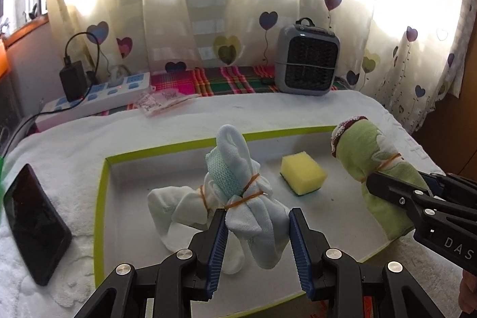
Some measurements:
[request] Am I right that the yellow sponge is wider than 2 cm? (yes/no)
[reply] Yes
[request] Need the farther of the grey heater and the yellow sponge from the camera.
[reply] The grey heater
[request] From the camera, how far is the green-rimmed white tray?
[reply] 13.1 cm
